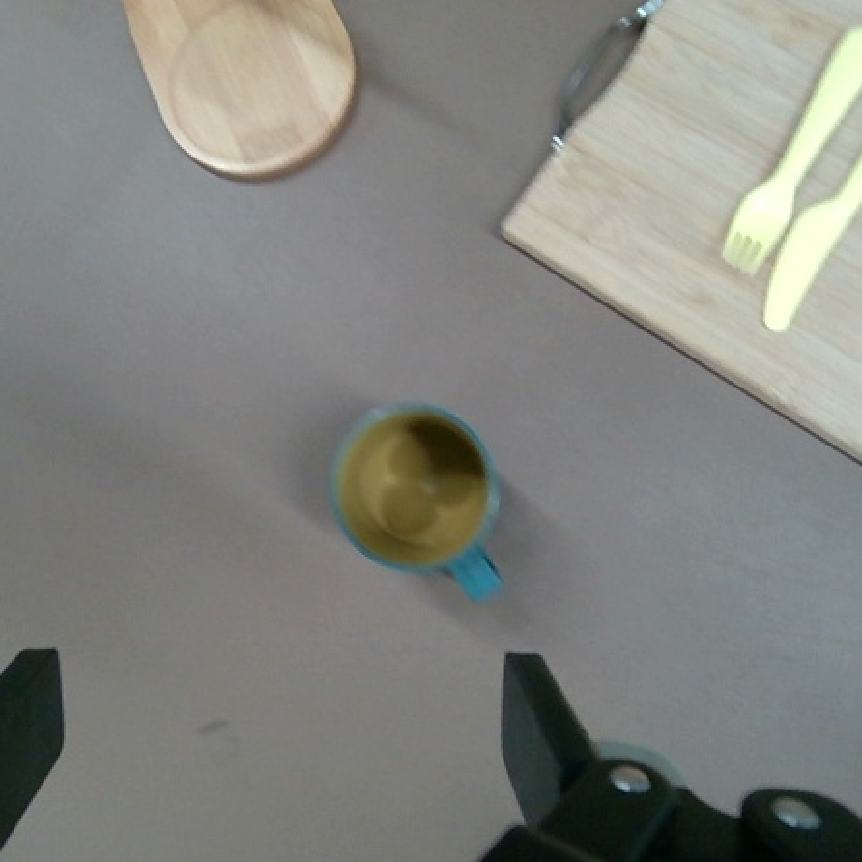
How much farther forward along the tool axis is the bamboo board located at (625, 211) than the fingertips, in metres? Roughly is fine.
0.30 metres more.

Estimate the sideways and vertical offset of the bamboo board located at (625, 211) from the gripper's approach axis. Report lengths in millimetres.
Shift 186 millimetres to the right and 157 millimetres up.

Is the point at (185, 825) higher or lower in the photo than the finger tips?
In the photo, the point at (185, 825) appears lower than the finger tips.

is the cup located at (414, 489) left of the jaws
no

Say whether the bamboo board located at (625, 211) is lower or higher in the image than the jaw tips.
The bamboo board located at (625, 211) is higher in the image.

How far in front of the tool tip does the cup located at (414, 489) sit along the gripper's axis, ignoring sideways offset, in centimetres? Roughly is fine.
Looks like 27 centimetres.

